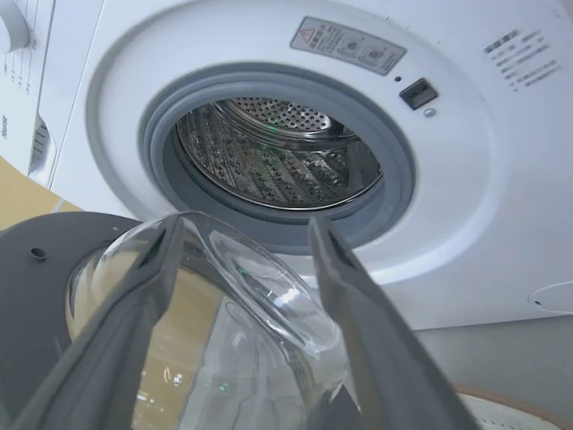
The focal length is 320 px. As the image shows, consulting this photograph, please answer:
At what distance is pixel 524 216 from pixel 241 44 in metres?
0.328

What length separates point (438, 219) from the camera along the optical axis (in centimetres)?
40.0

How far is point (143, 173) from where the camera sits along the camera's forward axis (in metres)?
0.415

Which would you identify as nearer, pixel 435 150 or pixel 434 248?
pixel 435 150

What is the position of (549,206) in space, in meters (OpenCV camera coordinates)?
(0.254, -0.008, 0.341)

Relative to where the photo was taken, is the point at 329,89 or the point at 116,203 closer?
the point at 329,89

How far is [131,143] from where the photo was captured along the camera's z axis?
1.224 feet

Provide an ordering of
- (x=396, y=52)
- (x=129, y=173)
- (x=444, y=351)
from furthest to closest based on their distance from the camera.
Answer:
1. (x=444, y=351)
2. (x=129, y=173)
3. (x=396, y=52)

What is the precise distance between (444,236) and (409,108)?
0.641 ft

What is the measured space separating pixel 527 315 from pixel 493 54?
470 mm

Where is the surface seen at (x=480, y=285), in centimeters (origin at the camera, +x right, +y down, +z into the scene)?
(26.8, 9.8, 48.5)

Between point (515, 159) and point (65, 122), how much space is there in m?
0.481

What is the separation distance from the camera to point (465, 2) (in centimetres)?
20.5

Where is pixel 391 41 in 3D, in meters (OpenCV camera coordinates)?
(0.074, -0.124, 0.236)

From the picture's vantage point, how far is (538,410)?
1.261 ft

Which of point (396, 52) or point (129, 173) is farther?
point (129, 173)

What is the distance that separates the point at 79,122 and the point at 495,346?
71.1cm

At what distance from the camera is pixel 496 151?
295 mm

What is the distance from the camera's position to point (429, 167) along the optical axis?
0.340m

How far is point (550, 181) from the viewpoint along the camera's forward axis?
0.314 metres

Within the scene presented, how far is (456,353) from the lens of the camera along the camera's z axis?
1.991 ft

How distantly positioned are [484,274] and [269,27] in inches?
16.35

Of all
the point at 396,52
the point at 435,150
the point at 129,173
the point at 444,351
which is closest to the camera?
the point at 396,52
